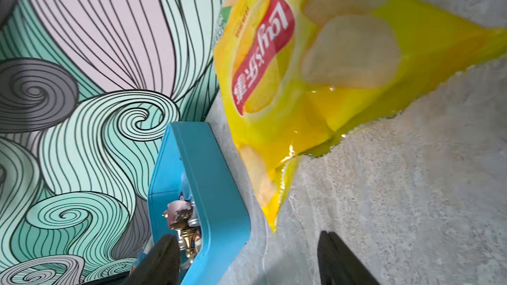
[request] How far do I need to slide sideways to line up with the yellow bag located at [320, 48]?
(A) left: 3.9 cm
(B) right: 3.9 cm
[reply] B
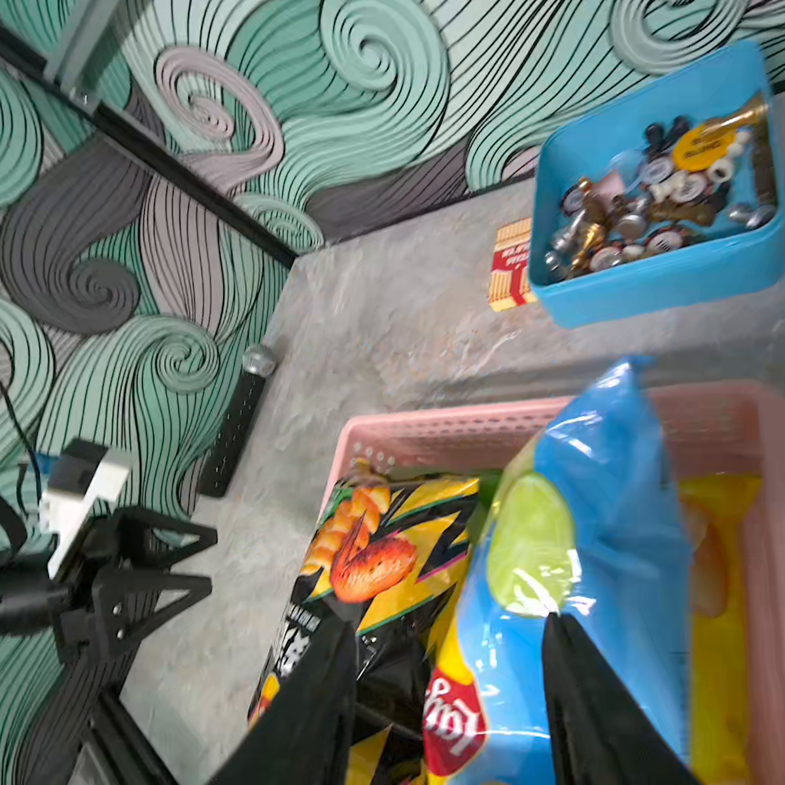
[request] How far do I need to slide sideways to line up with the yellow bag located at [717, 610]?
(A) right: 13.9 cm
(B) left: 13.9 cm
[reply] A
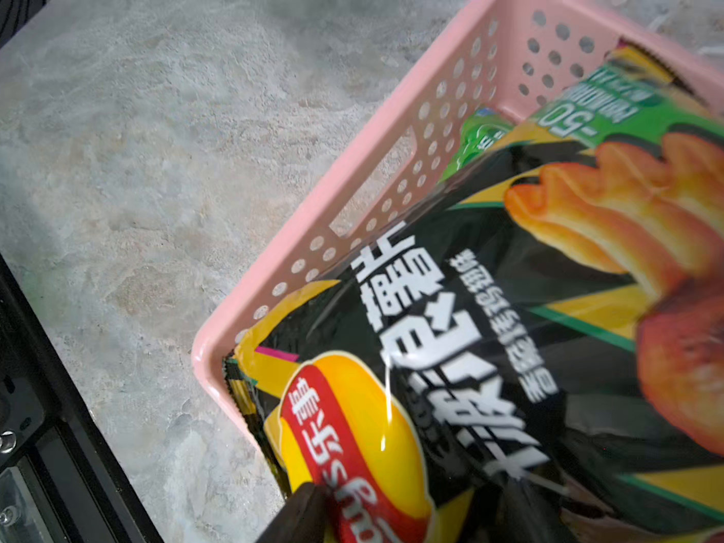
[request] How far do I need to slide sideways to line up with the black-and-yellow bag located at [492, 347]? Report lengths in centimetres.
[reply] Right: 2.0 cm.
